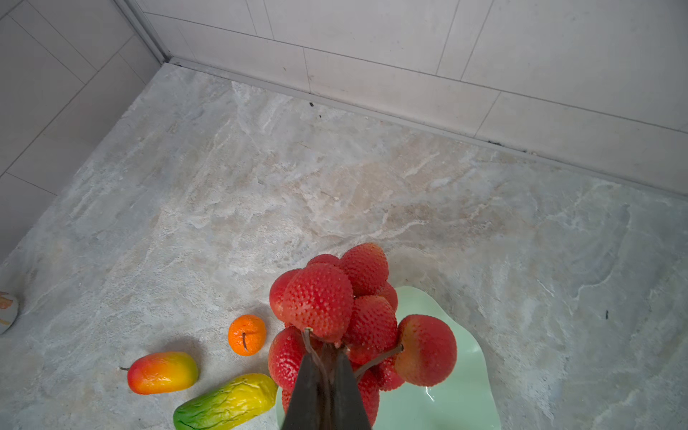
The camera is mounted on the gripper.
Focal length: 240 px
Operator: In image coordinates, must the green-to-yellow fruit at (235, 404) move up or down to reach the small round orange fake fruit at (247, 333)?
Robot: Up
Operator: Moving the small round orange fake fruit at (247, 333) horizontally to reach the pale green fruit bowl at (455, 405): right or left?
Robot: Right
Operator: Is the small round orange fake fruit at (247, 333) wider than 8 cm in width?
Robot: No
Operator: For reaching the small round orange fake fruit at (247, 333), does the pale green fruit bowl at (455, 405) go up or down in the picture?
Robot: Up
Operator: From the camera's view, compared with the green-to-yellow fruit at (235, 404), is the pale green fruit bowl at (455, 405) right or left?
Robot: Right
